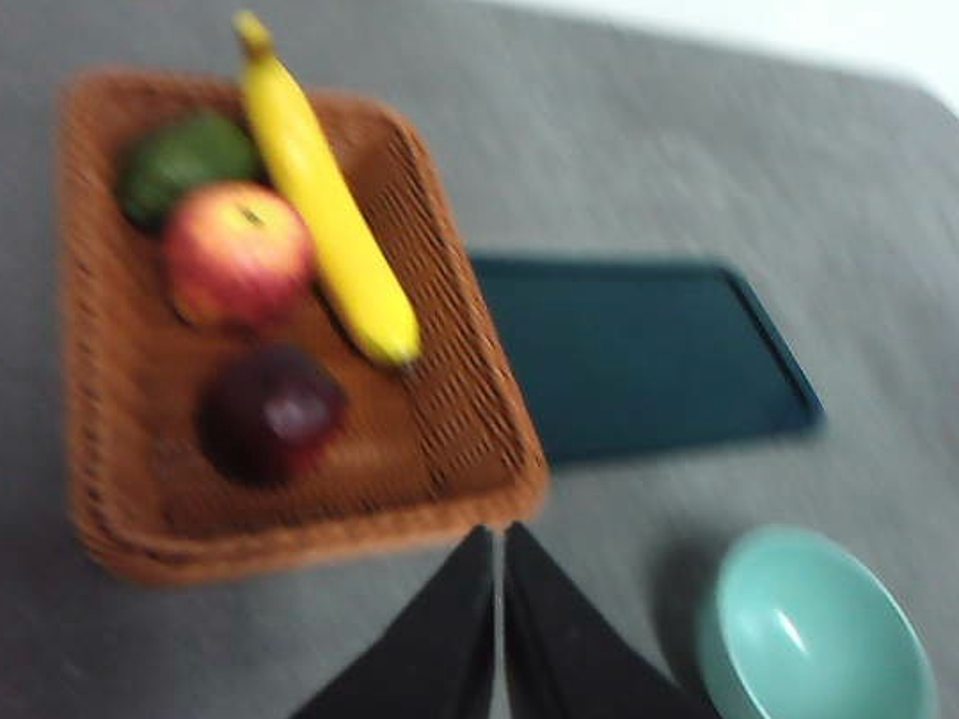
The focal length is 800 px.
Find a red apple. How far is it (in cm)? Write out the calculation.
Location: (235, 251)
Opposite edges: (165, 268), (310, 241)
Apparent size = √((310 − 165)² + (268 − 241)²) = 147 px
Real size ≈ 6.8 cm
Distance = focal length × real size / apparent size = 800 × 6.8 / 147 = 37.0 cm
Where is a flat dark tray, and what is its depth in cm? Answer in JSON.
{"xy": [638, 354], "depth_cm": 54.7}
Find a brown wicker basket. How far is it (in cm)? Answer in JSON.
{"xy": [123, 522], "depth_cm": 29.3}
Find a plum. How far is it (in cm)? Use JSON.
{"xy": [272, 410], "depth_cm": 33.9}
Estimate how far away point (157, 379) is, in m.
0.39
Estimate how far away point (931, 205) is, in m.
0.88
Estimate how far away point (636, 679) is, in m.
0.08
